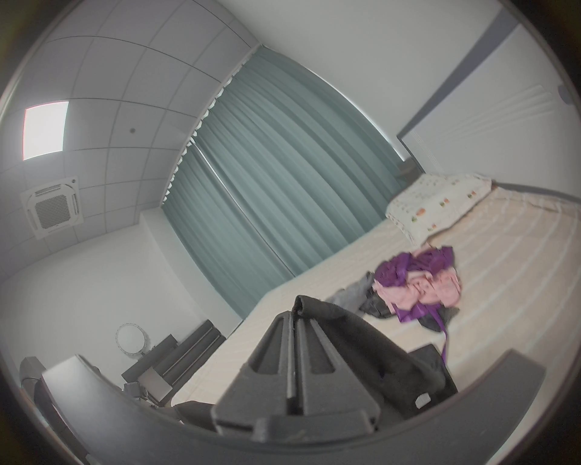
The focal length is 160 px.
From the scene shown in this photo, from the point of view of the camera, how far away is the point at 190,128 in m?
1.80

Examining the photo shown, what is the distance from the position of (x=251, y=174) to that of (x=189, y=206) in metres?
1.33

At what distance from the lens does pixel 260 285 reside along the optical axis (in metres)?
2.20

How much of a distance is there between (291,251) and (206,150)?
182.6cm

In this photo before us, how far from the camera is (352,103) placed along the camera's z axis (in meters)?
1.17

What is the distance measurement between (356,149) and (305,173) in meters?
0.55

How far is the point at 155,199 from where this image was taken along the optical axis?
2.37 metres

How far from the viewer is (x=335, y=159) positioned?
141.6cm

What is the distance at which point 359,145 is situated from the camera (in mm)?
1306

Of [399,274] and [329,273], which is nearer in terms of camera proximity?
[399,274]

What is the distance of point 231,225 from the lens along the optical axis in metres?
2.06

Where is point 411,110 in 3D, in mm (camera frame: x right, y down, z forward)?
(648, -655, 567)

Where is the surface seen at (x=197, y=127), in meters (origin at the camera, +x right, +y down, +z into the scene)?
(-1.376, -1.551, 1.846)

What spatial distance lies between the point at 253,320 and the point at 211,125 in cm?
241.6

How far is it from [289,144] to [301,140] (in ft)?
0.44

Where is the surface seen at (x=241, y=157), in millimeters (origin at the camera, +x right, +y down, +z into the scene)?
(-586, -899, 1727)

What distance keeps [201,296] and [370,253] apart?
2754 mm

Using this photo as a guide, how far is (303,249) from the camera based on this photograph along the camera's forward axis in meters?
1.79

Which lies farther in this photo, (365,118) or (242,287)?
(242,287)

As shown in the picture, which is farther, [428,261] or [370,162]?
[370,162]

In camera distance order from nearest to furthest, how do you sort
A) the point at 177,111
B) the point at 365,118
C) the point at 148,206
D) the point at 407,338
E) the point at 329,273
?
the point at 407,338 < the point at 329,273 < the point at 365,118 < the point at 177,111 < the point at 148,206

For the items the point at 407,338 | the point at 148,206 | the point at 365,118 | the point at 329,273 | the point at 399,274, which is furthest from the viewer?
the point at 148,206

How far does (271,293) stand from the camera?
1.66 metres
